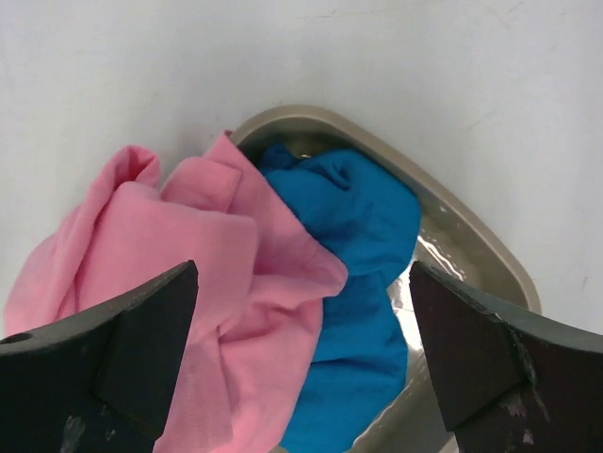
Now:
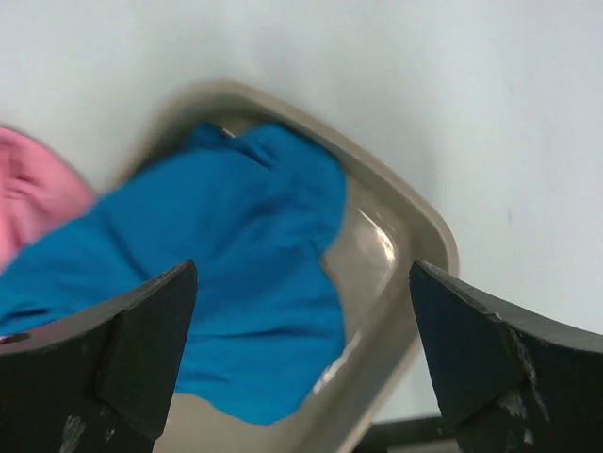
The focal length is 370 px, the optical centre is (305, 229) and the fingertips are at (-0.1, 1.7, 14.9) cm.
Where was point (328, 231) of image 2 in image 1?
[397, 263]
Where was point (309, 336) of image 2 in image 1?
[373, 371]
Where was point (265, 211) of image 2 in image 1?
[336, 235]
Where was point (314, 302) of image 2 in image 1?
[380, 335]
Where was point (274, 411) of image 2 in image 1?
[325, 448]
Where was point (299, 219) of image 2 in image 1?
[370, 248]
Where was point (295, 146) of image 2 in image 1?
[370, 171]
